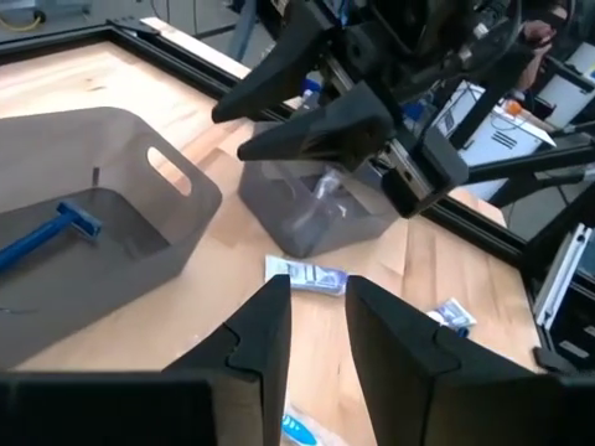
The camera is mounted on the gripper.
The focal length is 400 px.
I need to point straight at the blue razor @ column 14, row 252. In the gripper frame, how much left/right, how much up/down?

Go 198 millimetres left and 56 millimetres down.

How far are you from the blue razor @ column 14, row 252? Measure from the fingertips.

The blue razor @ column 14, row 252 is 259 millimetres away.

